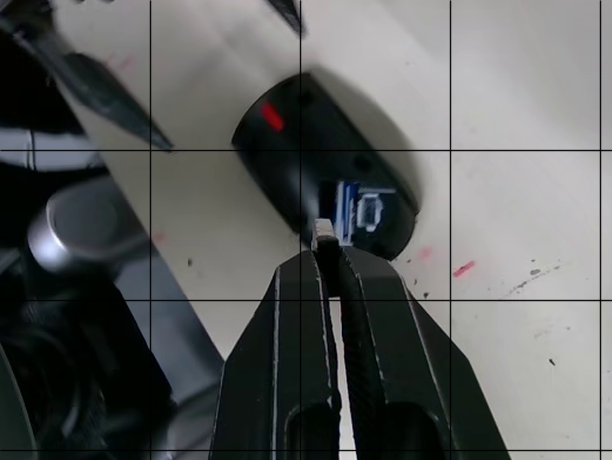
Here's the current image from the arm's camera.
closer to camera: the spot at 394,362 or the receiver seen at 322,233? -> The spot at 394,362 is nearer.
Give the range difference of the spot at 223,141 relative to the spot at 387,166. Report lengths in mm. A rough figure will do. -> 41 mm behind.
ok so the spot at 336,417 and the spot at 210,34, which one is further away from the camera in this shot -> I'd go with the spot at 210,34.
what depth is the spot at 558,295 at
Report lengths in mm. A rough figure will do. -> Maybe 213 mm.
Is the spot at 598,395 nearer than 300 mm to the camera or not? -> yep
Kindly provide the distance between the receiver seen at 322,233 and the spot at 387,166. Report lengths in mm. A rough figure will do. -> It comes to 128 mm.
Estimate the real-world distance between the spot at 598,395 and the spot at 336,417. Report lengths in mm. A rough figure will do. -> Roughly 201 mm in a straight line.
